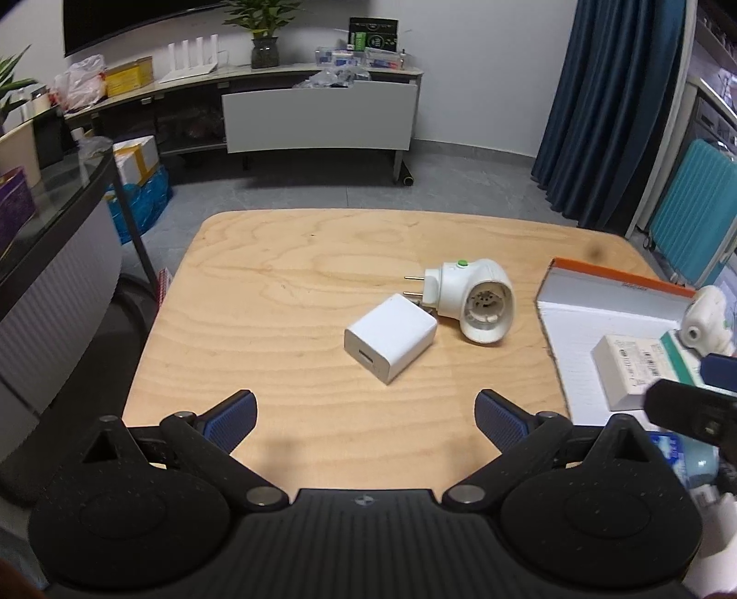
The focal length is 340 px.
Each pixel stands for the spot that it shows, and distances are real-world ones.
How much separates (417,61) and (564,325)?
54.87 inches

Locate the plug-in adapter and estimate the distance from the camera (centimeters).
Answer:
[469, 300], 23.1 centimeters

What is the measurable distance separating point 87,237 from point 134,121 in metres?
0.906

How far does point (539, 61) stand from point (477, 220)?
4.669 ft

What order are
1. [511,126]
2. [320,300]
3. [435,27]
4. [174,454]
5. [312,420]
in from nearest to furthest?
[174,454] < [312,420] < [320,300] < [435,27] < [511,126]

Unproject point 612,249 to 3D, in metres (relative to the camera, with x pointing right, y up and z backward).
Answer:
(0.336, 0.091, -0.378)

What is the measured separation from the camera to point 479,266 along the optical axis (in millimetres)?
237

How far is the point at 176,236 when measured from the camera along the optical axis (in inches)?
37.18

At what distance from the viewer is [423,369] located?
23.1 centimetres

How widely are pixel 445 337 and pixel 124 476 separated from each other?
227mm

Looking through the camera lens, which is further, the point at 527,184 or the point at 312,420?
the point at 527,184

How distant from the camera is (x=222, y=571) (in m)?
0.038

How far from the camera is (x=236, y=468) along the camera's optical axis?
0.223 feet

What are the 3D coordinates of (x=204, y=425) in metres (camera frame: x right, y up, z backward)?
(-0.051, -0.034, -0.096)

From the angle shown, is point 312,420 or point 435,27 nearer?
point 312,420

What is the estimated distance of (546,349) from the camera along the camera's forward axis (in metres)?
0.250

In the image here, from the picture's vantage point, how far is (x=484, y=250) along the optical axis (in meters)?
0.334

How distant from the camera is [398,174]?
120.9cm

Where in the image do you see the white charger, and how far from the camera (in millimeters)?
(391, 337), 216 millimeters
